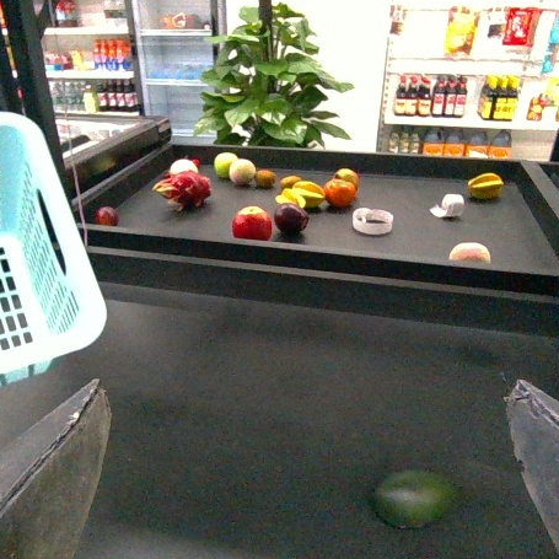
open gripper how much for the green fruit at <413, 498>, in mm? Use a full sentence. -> To grasp the green fruit at <413, 498>, the gripper must open about 57 millimetres.
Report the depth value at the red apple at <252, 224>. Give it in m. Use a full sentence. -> From where the picture was taken, the red apple at <252, 224> is about 1.117 metres away.
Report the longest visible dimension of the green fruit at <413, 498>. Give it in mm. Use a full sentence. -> Taking its longest dimension, the green fruit at <413, 498> measures about 86 millimetres.
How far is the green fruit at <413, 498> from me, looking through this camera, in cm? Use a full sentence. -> Relative to the camera, the green fruit at <413, 498> sits at a depth of 51.8 centimetres.
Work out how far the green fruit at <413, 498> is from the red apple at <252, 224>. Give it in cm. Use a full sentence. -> The real-world distance between the green fruit at <413, 498> and the red apple at <252, 224> is approximately 72.2 centimetres.
